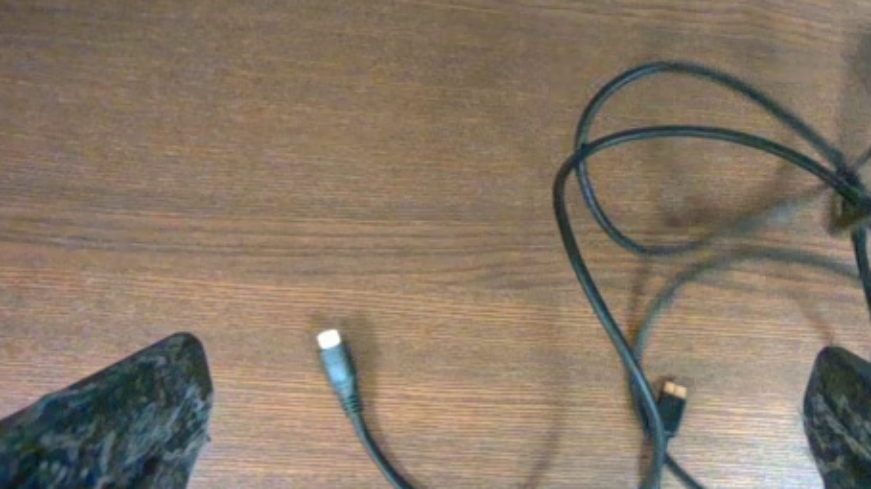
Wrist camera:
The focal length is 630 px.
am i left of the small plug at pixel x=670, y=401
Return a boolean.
true
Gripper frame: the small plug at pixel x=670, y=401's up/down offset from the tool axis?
20.6 centimeters down
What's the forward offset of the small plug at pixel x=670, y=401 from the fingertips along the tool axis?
18.1 centimeters
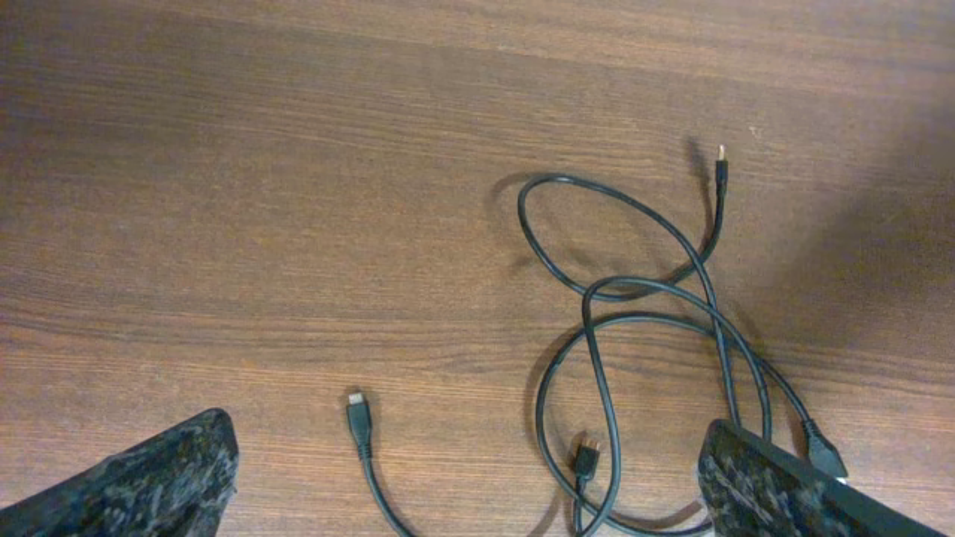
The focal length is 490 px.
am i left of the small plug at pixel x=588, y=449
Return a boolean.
true
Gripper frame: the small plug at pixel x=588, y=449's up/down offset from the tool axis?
19.8 centimeters down
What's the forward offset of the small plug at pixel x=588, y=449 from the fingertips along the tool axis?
18.5 centimeters
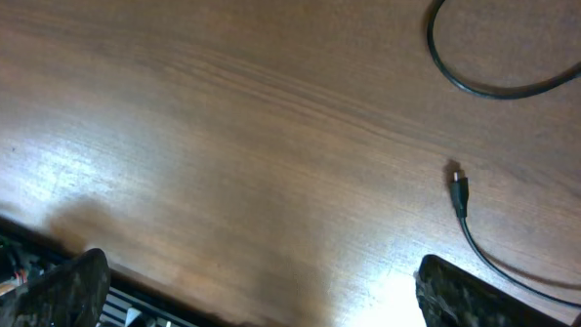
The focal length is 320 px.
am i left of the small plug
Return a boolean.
true
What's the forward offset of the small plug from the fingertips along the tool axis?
22.5 centimeters
